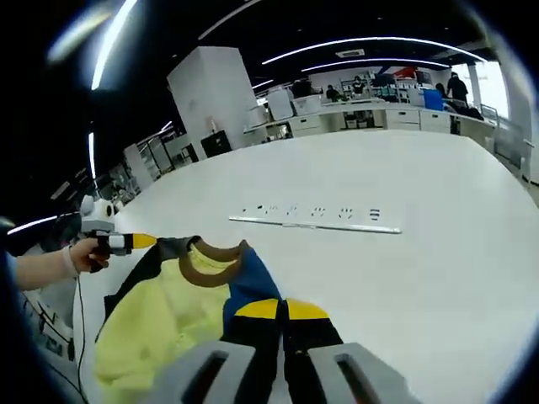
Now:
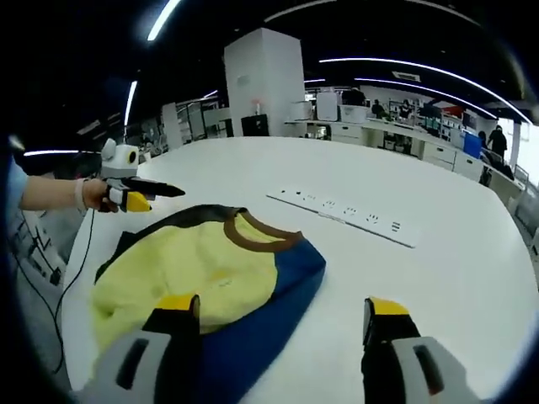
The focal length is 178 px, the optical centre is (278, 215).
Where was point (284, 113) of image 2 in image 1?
[240, 123]
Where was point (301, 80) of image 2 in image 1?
[249, 87]
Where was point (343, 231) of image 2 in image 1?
[314, 239]
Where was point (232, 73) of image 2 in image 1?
[180, 100]
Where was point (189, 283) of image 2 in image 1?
[167, 337]
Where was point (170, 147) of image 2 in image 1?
[141, 188]
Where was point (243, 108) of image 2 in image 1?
[200, 131]
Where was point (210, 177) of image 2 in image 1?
[175, 213]
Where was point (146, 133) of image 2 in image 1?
[116, 180]
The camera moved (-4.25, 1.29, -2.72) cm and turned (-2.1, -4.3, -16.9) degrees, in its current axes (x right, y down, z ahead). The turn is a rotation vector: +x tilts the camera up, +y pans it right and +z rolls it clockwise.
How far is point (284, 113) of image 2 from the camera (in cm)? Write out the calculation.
Same point in image 1: (240, 123)
Lens distortion: too large to triangulate
Depth by eye ≈ 249.9 cm
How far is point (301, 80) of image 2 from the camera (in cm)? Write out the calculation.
Same point in image 1: (249, 87)
Lens distortion: too large to triangulate
Depth by eye ≈ 253.1 cm
